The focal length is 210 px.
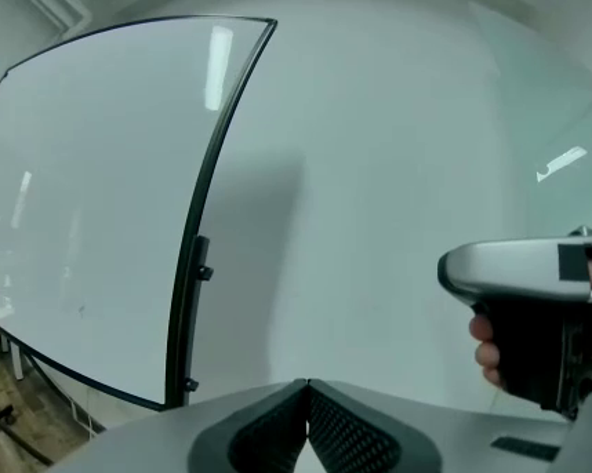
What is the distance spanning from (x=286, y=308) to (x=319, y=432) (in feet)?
1.644

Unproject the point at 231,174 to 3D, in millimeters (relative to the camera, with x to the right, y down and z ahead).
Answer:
(-207, -203, 661)

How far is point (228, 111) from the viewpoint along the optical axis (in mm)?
345

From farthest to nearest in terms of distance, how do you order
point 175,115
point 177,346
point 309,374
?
point 309,374 → point 175,115 → point 177,346

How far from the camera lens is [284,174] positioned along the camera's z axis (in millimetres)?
646

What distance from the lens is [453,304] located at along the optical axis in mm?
517

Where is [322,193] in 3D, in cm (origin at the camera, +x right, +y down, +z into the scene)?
(7.7, -12.9, 62.3)

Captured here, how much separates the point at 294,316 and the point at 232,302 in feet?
0.620

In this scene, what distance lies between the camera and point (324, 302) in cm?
55.8

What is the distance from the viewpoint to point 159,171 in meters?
0.333

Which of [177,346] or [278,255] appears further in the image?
[278,255]

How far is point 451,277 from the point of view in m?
0.104

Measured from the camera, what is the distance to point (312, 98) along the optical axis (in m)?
0.703

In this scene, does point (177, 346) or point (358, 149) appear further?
point (358, 149)

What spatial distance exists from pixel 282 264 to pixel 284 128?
0.450 meters

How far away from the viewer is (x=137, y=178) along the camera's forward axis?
1.097 feet

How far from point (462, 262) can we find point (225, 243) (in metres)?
0.600
